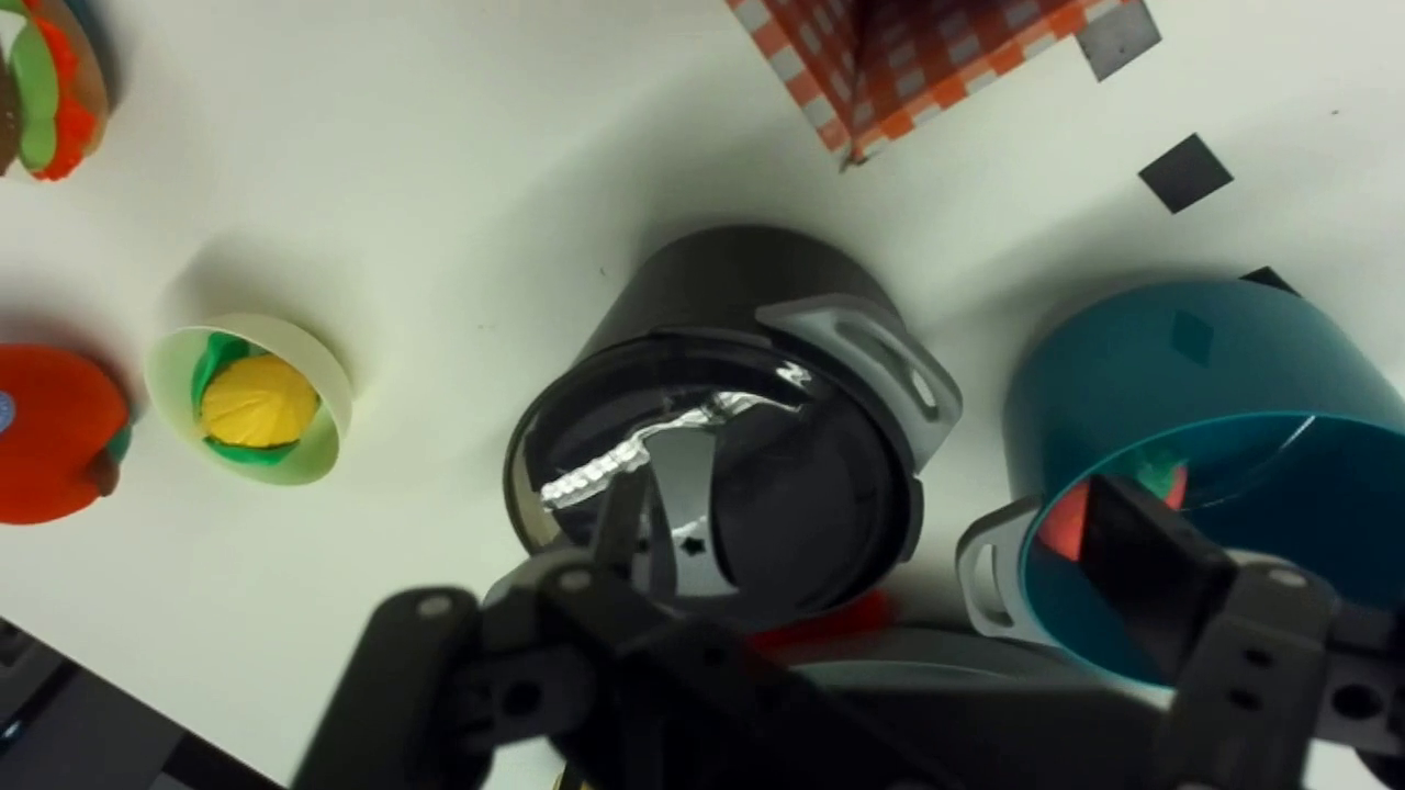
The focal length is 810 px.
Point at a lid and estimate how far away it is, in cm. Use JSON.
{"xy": [773, 500], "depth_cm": 22.4}
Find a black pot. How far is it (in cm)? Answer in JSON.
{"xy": [753, 382], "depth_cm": 20.6}
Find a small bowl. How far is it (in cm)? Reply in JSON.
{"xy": [172, 358], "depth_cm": 31.6}
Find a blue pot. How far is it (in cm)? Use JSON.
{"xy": [1207, 374], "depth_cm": 21.4}
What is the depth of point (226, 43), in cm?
26.9
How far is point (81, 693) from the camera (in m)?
2.00
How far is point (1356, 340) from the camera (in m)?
0.26
